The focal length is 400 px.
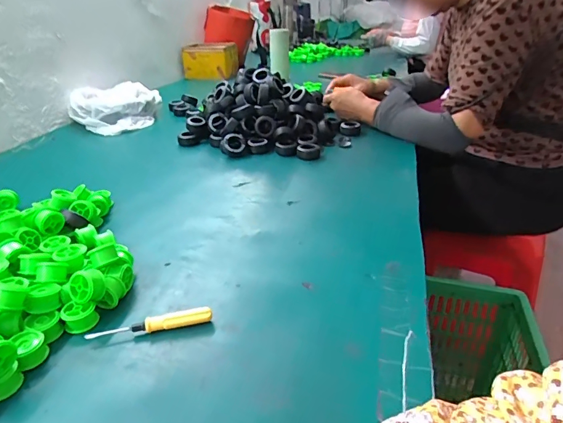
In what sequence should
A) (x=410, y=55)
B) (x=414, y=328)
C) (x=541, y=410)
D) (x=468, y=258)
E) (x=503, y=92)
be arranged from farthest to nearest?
1. (x=410, y=55)
2. (x=468, y=258)
3. (x=503, y=92)
4. (x=414, y=328)
5. (x=541, y=410)

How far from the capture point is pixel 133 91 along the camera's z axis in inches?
46.05

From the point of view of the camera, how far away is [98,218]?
62.4 cm

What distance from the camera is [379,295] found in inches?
18.31

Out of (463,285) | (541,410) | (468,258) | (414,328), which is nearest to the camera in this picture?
(541,410)

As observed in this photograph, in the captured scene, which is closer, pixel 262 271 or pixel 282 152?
pixel 262 271

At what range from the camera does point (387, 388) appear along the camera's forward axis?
35.7 cm

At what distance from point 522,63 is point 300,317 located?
70.3 cm

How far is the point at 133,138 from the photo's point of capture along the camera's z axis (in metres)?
1.013

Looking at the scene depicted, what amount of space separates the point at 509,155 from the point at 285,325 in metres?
0.745

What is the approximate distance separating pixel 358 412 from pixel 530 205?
0.807 meters

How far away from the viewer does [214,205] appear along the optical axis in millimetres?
670

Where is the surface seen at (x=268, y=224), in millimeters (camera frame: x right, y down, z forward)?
(-20, 20, 611)

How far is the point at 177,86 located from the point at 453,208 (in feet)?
3.948

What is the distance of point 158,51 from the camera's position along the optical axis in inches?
60.22

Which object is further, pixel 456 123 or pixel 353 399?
pixel 456 123

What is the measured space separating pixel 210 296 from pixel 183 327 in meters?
0.053

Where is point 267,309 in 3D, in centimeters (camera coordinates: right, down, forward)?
(-1.6, 11.1, 45.4)

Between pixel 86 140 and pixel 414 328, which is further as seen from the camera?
pixel 86 140

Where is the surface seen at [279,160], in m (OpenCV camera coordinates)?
(-0.005, -0.108, 0.842)

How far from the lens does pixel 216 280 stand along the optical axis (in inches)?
19.52

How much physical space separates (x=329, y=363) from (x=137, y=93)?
40.51 inches

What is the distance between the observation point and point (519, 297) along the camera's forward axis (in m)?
0.861
